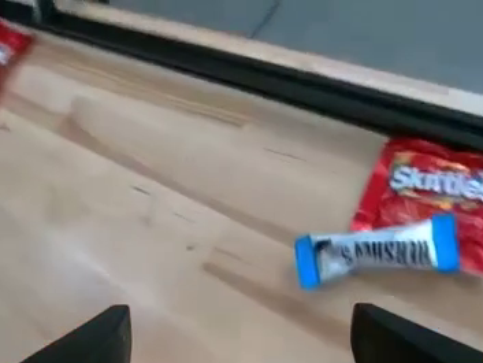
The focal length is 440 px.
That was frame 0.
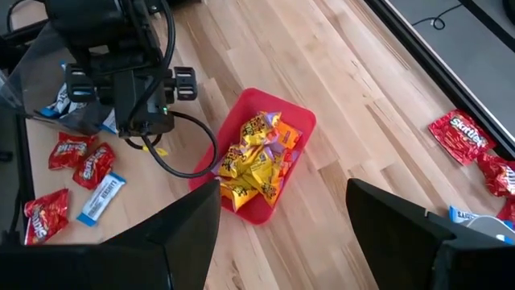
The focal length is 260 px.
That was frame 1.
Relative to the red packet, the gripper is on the left.
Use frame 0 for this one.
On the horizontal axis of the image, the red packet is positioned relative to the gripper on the right.
